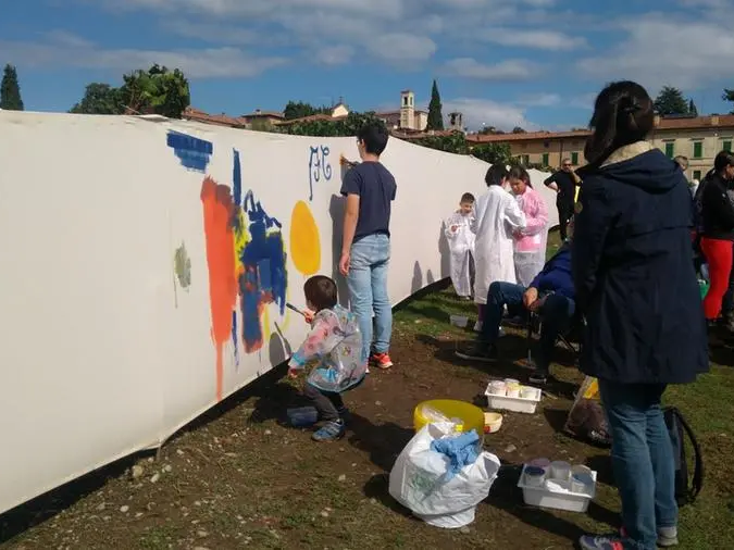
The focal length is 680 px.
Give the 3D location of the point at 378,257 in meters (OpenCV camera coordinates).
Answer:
(0.10, -0.15, 5.56)

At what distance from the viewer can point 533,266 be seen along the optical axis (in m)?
7.20

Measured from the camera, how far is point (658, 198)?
2650 mm

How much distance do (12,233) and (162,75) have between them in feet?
67.9

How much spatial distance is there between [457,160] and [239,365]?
22.7 ft

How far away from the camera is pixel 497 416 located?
455cm

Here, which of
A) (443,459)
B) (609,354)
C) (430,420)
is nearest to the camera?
(609,354)

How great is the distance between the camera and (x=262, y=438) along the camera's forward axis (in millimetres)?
4270

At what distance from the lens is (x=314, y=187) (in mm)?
5602

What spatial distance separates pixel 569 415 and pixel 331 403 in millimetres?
1594

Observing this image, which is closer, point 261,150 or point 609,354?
point 609,354

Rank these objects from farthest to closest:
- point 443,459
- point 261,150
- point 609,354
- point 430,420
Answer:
point 261,150, point 430,420, point 443,459, point 609,354

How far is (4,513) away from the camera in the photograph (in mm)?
3197

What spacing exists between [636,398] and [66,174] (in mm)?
2560

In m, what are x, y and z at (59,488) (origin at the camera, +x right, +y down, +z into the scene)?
(-1.53, 1.06, 3.49)

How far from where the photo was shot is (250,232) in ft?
14.9

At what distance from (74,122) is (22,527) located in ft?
5.96

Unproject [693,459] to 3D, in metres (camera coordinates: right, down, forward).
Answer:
(2.01, 1.14, 4.07)

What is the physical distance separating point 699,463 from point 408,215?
5.20 m

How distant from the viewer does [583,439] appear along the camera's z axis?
432 cm

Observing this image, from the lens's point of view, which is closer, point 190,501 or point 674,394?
point 190,501

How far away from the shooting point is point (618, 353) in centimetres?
266

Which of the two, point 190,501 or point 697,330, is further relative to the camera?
point 190,501
